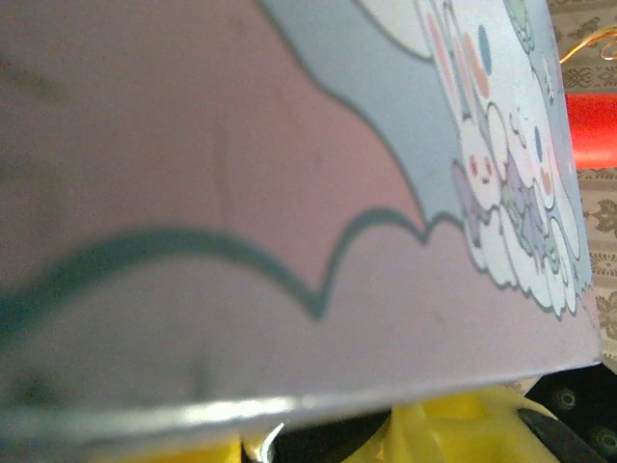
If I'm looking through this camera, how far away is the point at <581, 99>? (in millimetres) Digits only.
408

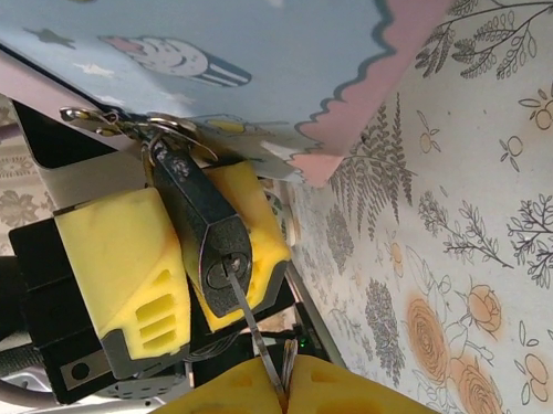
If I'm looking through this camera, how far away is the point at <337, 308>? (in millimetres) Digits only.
368

